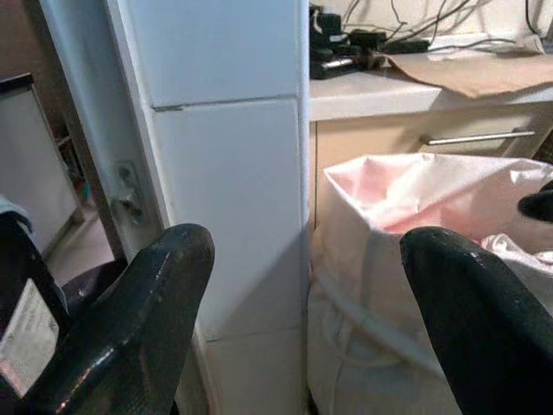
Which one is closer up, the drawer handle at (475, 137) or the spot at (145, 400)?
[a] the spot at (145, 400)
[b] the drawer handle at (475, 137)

[a] the spot at (145, 400)

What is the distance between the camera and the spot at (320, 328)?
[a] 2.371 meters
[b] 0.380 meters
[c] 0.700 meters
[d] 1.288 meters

[b] 0.380 meters

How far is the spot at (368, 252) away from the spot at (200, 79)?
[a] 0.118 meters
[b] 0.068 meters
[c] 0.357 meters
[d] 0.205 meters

[d] 0.205 meters

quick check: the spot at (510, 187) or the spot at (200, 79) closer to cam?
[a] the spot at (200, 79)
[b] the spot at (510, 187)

[a] the spot at (200, 79)

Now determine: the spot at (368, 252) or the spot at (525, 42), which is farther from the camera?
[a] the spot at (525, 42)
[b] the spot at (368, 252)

[a] the spot at (525, 42)

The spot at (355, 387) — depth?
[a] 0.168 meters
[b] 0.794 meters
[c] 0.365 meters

[c] 0.365 meters

